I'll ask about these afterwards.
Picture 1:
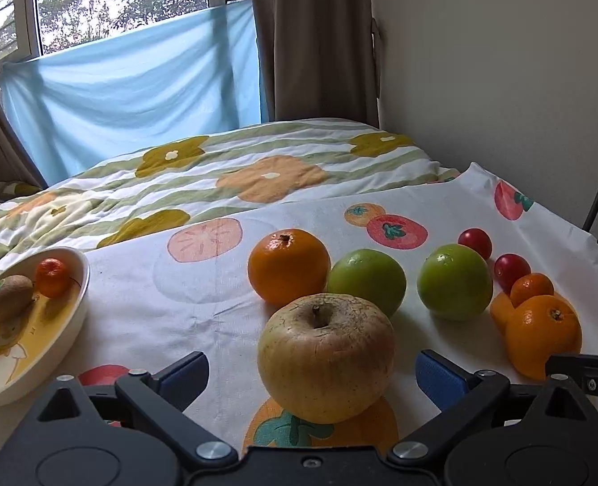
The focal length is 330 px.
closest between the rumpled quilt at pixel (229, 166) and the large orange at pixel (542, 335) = the large orange
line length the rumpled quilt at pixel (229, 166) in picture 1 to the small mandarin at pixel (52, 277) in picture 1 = 29.8 inches
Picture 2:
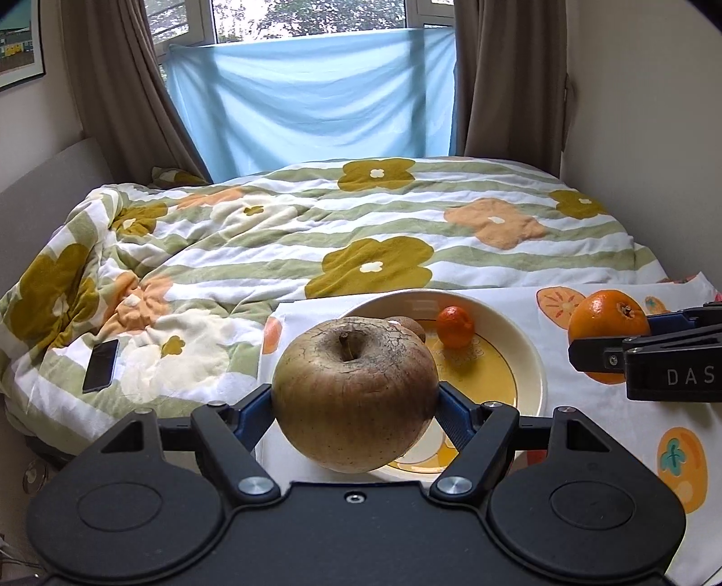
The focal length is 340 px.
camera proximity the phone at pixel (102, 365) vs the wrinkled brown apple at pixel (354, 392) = the wrinkled brown apple
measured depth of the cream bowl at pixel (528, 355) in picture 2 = 10.3 inches
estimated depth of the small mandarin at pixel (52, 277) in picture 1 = 9.9 inches
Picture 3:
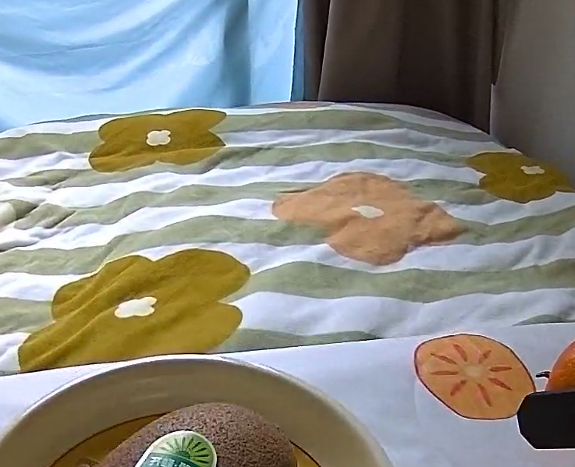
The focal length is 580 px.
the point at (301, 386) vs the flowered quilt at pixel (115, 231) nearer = the point at (301, 386)
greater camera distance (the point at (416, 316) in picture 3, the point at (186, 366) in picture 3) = the point at (416, 316) in picture 3
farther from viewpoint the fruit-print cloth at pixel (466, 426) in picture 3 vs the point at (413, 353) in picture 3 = the point at (413, 353) in picture 3
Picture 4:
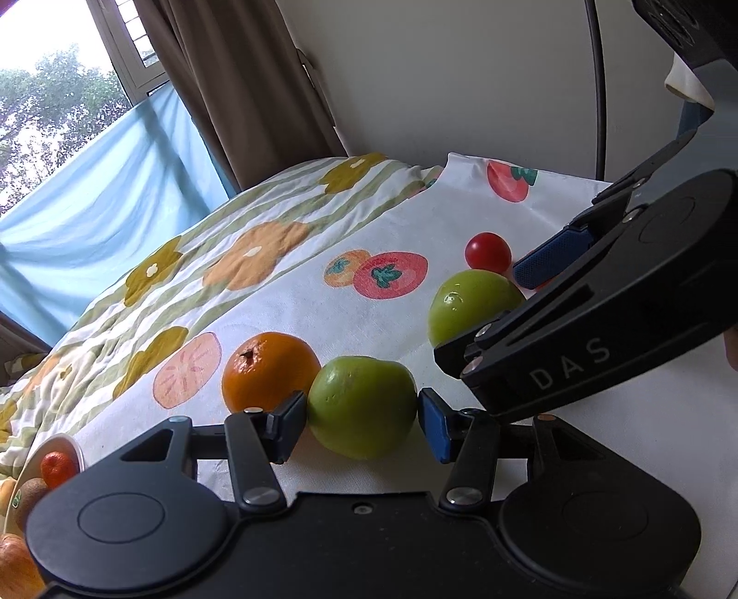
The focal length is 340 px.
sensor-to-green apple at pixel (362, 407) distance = 5.1 inches
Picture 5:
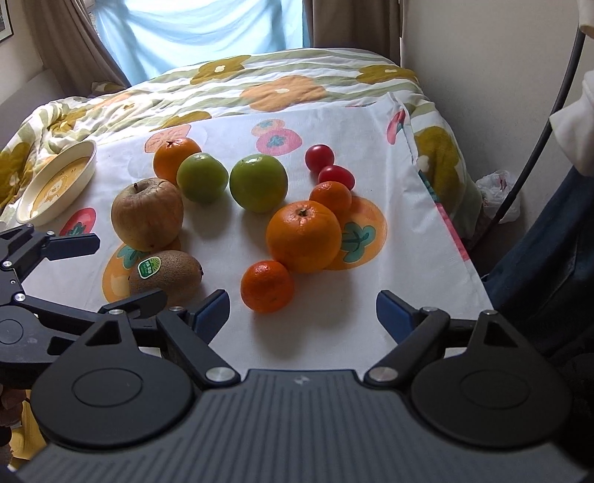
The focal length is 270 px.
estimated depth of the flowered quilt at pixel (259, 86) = 34.5 inches
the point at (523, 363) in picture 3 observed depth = 14.2 inches
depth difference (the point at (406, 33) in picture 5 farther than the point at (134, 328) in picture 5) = 37.8 inches
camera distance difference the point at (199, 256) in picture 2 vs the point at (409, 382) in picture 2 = 28.0 inches
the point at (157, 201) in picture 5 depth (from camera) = 8.2 inches
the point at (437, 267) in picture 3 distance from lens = 31.2 inches
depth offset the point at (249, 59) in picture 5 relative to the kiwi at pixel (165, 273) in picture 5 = 34.2 inches
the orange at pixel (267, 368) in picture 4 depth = 6.8 inches
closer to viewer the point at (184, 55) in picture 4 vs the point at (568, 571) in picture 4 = the point at (568, 571) in picture 4
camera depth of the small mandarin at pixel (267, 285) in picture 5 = 7.1 inches
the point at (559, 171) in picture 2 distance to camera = 49.3 inches
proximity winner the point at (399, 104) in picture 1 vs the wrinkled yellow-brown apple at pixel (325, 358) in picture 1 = the wrinkled yellow-brown apple at pixel (325, 358) in picture 1
